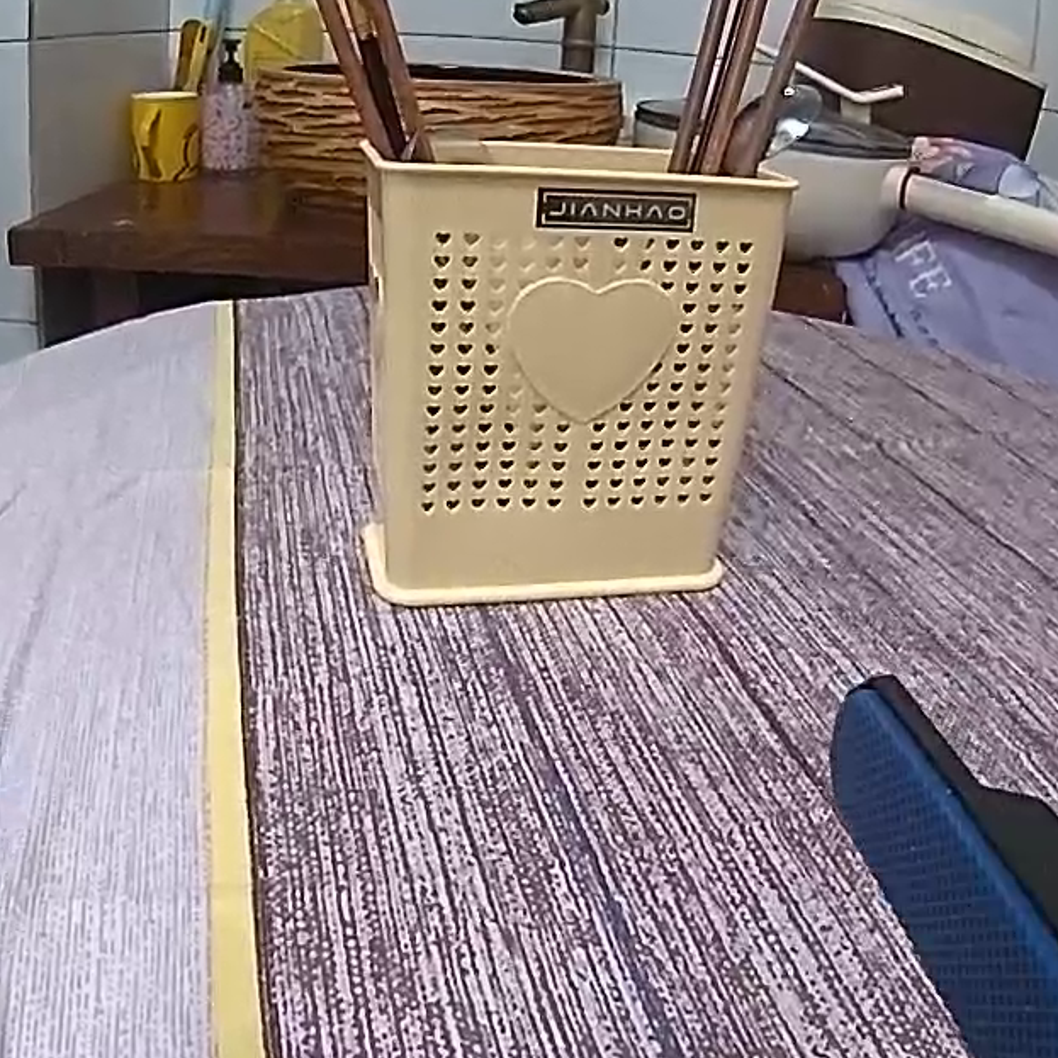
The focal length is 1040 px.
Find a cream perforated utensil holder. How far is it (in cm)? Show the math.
Position in the image: (578, 377)
Edges: (372, 372), (754, 376)
Size in pixels = sqrt((754 - 372)**2 + (376 - 372)**2) = 382 px
Actual size ~ 13.2 cm
Depth = focal length * actual size / size in pixels = 1040 * 13.2 / 382 = 35.9 cm
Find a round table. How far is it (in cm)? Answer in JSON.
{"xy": [7, 612], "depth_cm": 34.1}
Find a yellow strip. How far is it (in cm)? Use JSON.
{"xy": [235, 780], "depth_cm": 27.2}
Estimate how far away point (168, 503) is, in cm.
42.5
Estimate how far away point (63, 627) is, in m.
0.336
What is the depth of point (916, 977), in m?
0.202
